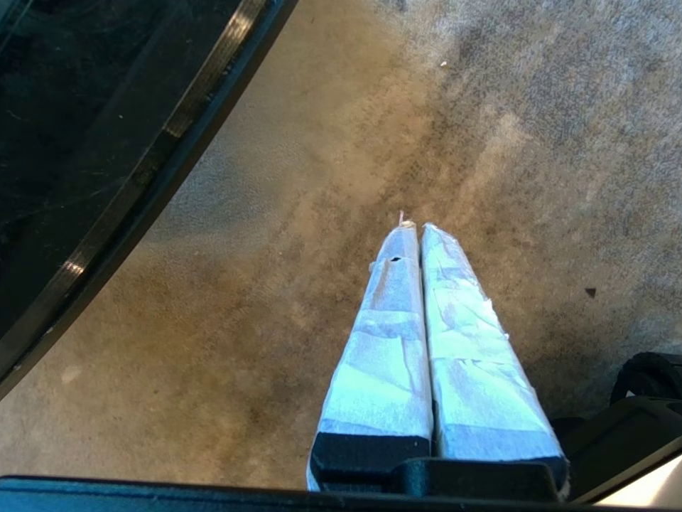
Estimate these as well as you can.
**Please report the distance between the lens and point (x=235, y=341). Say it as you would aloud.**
Twenty-two inches

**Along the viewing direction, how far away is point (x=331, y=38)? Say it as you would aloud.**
Twenty-one inches

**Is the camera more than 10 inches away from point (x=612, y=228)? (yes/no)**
Yes

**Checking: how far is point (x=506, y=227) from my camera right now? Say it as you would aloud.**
Twenty-one inches

